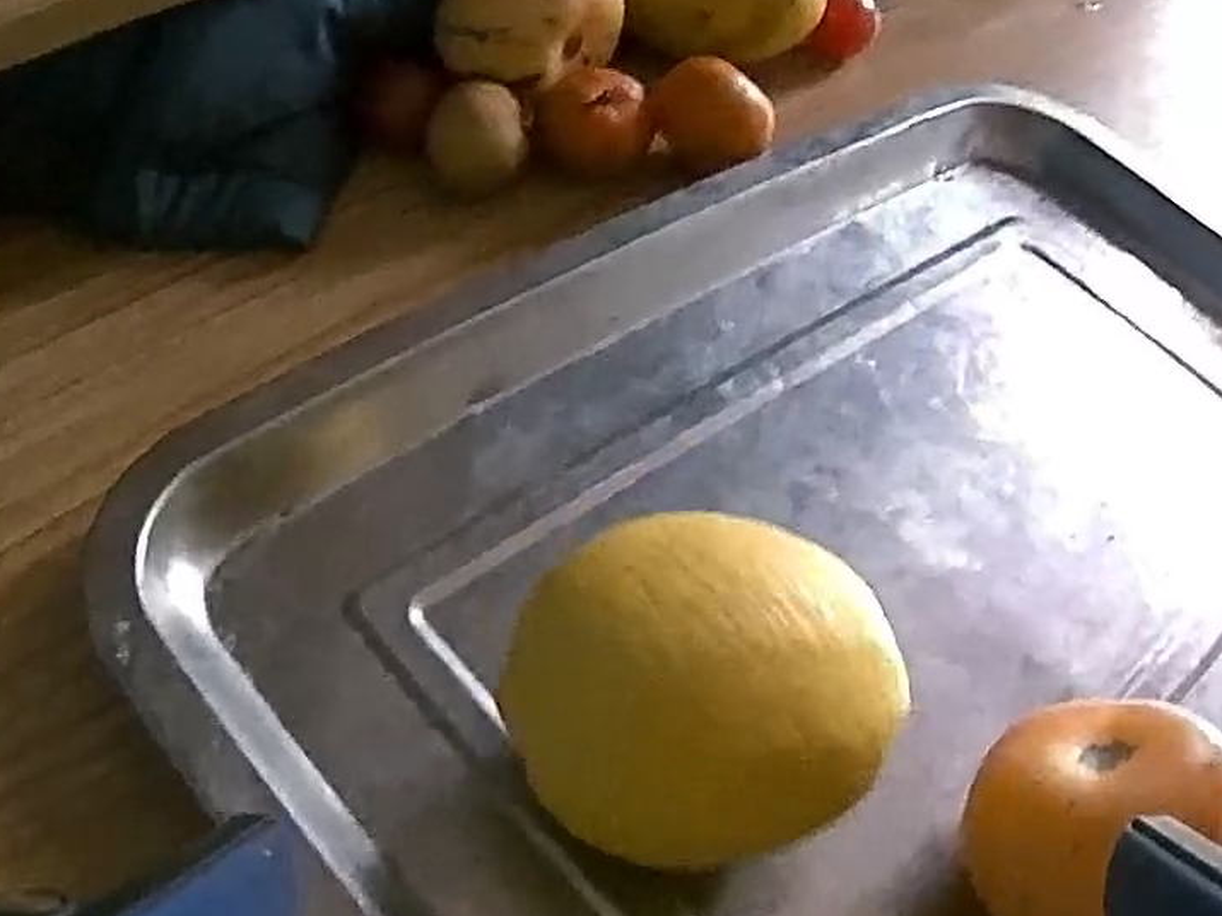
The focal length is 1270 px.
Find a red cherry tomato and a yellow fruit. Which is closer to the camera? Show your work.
Red cherry tomato: at (846, 24), depth ~ 36.7 cm
Yellow fruit: at (705, 681), depth ~ 17.7 cm
Depths: 17.7 < 36.7
Answer: yellow fruit
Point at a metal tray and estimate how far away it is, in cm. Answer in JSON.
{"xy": [942, 342], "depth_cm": 30.3}
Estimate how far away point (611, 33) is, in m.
0.32
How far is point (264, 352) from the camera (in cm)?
26.8
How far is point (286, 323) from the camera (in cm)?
27.5
